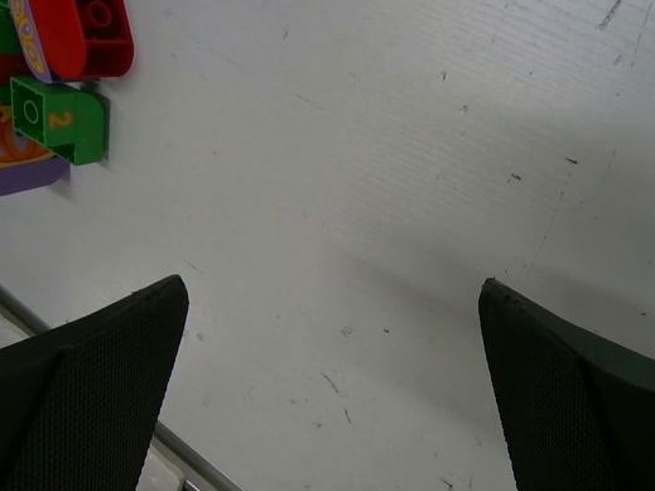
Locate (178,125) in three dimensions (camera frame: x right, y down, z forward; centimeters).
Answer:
(-8.7, -7.0, 29.1)

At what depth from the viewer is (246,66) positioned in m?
0.253

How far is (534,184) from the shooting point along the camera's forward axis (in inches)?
7.76

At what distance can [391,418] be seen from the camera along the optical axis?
0.906 ft

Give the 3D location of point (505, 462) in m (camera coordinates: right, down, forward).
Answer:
(0.090, 0.110, 0.247)

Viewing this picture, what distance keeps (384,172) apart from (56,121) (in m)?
0.197

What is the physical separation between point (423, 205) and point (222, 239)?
132 millimetres

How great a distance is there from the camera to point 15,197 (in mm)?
412

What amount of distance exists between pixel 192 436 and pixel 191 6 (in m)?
0.303

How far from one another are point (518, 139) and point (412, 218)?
6.0cm

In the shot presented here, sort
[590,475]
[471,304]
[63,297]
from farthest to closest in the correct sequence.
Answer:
[63,297], [471,304], [590,475]

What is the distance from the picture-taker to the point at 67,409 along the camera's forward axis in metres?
0.091

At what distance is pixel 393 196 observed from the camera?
23.3 centimetres

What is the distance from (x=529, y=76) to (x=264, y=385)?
24.0 cm

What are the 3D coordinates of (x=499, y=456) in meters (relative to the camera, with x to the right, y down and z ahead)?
(0.087, 0.107, 0.247)

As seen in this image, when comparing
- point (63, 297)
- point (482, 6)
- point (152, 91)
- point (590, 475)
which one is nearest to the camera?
point (590, 475)

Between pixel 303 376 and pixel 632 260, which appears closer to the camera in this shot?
pixel 632 260

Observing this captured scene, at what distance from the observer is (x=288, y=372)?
1.012 ft

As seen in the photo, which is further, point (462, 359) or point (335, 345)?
point (335, 345)

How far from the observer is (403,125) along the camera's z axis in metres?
0.219

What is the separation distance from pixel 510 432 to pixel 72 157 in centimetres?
30.5

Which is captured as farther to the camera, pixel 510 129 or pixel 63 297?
pixel 63 297

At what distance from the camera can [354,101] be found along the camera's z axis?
0.746 feet
